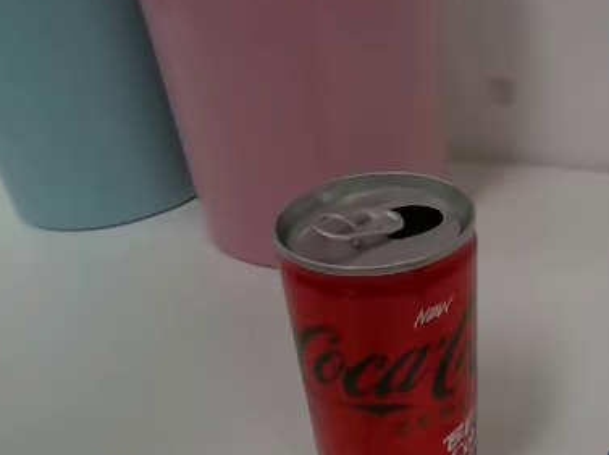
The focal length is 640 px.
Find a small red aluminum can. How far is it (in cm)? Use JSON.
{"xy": [383, 354], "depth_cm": 15.5}
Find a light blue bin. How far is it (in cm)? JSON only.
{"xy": [68, 15], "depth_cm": 33.8}
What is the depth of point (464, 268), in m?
0.155
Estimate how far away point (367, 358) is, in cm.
15.6
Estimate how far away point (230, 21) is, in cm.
27.4
